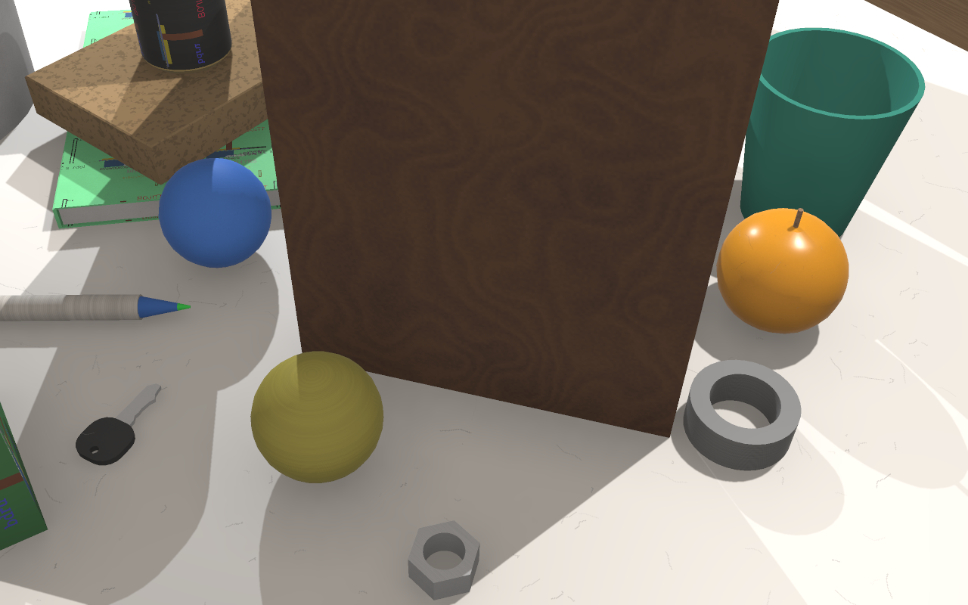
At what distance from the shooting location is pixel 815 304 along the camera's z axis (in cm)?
48.1

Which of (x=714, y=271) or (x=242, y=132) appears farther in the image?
(x=242, y=132)

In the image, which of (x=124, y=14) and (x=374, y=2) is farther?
(x=124, y=14)

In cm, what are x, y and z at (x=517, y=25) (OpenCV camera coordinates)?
(1.1, -9.3, 34.2)

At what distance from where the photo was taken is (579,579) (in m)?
0.414

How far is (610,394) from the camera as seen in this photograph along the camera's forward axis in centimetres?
45.7

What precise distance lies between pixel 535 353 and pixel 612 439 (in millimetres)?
56

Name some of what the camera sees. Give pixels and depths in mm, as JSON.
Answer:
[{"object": "ball", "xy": [215, 212], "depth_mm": 500}, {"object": "nut", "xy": [441, 541], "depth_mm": 416}]

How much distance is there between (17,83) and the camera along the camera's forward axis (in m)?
0.618

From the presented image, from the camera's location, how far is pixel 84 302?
50.1cm

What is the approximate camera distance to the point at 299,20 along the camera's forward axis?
363 millimetres

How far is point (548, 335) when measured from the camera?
441 mm

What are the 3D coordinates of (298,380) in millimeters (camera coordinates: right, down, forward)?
(-75, 31, 413)

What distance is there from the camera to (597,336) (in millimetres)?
434

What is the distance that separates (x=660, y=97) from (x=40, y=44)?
0.513 metres

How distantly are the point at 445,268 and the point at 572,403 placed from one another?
0.092 metres

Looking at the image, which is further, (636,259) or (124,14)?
(124,14)

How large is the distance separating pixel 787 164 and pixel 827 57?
7.8 cm
